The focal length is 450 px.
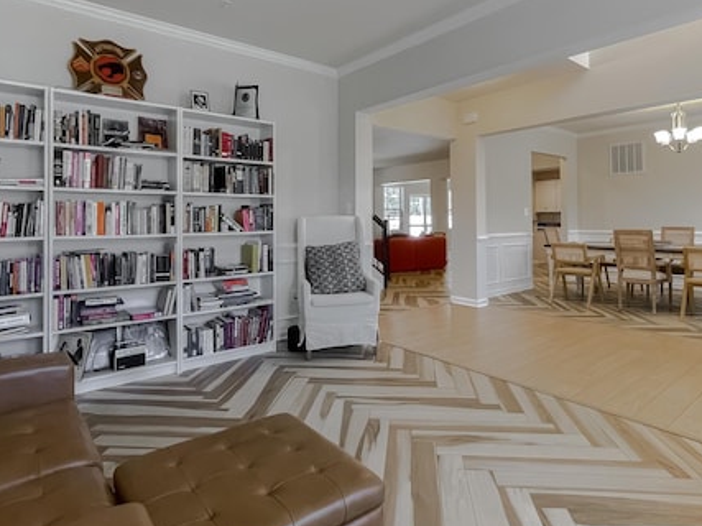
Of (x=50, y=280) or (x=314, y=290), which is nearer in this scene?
(x=50, y=280)

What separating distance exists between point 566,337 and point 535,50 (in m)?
2.46

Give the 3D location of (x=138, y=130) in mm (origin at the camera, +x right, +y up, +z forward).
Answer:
(-1499, 957, 3242)

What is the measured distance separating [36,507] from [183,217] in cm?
233

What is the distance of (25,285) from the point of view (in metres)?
2.80

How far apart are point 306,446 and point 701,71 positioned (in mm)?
4347

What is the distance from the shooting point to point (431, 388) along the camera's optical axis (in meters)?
2.88

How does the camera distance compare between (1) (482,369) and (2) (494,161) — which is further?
(2) (494,161)

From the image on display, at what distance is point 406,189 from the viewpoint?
11255mm

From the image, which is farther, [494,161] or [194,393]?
[494,161]

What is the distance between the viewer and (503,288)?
6247 millimetres

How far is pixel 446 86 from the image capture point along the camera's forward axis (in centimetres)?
335

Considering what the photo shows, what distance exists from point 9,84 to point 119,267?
1.23 metres

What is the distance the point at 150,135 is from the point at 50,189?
73 cm

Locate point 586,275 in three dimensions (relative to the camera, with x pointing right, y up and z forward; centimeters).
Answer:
(283, -13, 526)

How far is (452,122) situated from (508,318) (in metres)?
2.53

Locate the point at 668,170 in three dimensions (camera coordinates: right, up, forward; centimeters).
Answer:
(482, 142, 643)

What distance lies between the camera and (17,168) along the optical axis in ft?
9.41

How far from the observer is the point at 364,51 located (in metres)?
3.78

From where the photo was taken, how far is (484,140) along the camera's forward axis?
5.55 meters

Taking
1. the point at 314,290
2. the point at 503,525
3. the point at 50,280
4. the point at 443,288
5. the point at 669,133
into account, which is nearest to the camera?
the point at 503,525

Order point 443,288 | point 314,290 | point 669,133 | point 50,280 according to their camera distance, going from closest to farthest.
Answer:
point 50,280 < point 314,290 < point 669,133 < point 443,288

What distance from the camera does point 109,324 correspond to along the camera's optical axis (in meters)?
3.04
